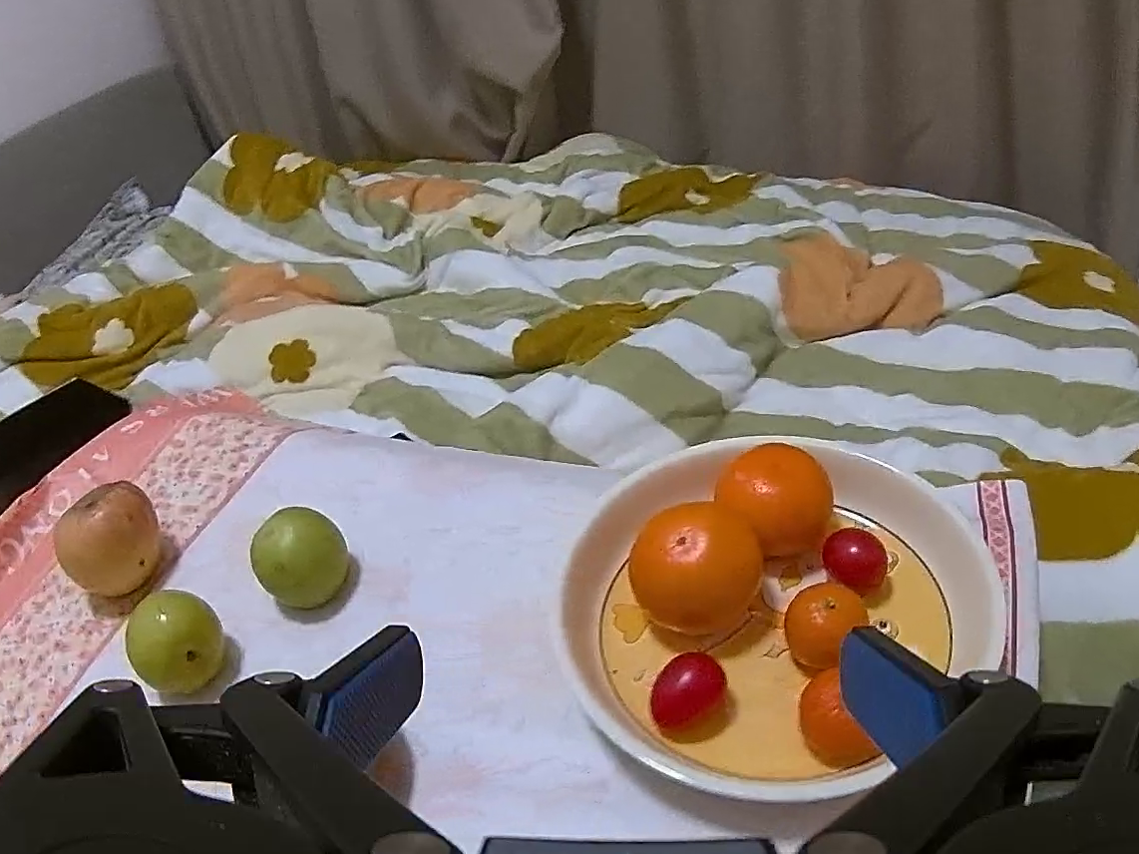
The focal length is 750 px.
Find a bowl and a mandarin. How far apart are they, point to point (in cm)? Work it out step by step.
Bowl: pixel (940, 601), depth ≈ 32.4 cm
Mandarin: pixel (695, 564), depth ≈ 30.5 cm
Difference in the image plane ≈ 12.1 cm
Depth difference = 32.4 - 30.5 = 1.9 cm
Total distance = √(difference in the image plane² + depth difference²) = √(12.1² + 1.9²) = 12.2 cm
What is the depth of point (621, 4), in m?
1.207
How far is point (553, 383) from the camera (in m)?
0.742
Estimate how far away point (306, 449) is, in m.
0.472
